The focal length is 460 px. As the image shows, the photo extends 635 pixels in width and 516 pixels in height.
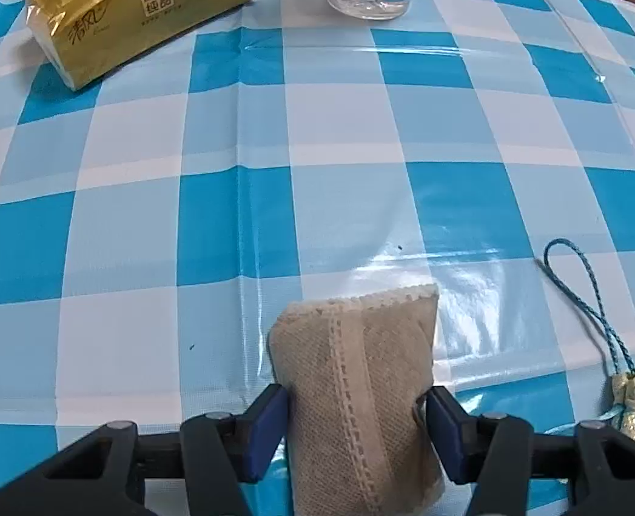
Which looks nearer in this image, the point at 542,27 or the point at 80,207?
the point at 80,207

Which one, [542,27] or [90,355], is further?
[542,27]

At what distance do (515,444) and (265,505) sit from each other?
0.094 metres

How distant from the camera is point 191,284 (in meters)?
0.182

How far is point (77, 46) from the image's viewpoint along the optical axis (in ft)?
0.670

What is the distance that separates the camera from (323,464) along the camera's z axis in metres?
0.129

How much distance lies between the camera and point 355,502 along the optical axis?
123 mm

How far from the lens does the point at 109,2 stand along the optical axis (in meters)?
0.199

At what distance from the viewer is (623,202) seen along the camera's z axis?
216 mm

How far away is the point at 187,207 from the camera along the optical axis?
19.7 cm

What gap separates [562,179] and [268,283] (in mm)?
166

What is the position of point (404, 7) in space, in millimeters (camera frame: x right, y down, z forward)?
(54, -169, 266)

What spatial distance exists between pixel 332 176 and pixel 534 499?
16.6 centimetres

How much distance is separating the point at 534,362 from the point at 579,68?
22.8cm

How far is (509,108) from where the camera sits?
0.239 metres

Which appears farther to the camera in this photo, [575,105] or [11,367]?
[575,105]

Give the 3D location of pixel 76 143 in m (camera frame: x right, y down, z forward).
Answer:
(-0.130, -0.062, 0.212)

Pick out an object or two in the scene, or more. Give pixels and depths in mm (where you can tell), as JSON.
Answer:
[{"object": "gold tissue pack", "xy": [140, 14], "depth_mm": 217}, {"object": "beige mesh sachet", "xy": [361, 396]}]
